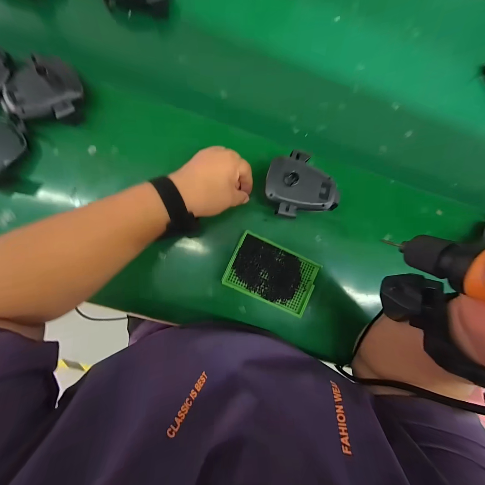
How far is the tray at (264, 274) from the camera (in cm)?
33.1
